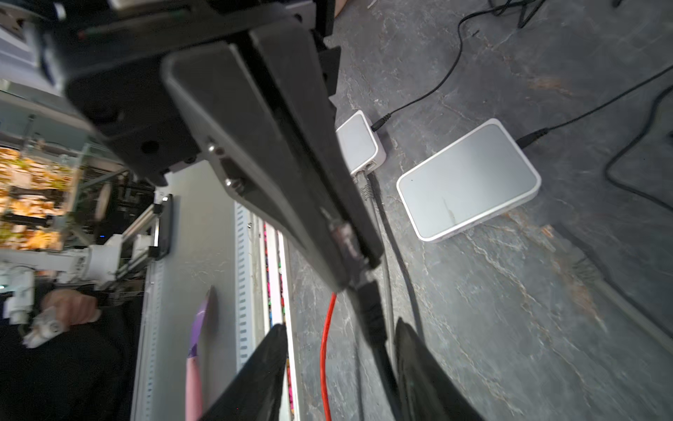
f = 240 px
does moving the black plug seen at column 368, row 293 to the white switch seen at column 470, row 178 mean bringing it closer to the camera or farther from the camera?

farther

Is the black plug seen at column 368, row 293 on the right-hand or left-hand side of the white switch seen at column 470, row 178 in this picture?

left

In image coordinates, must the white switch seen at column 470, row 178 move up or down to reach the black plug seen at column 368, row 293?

down

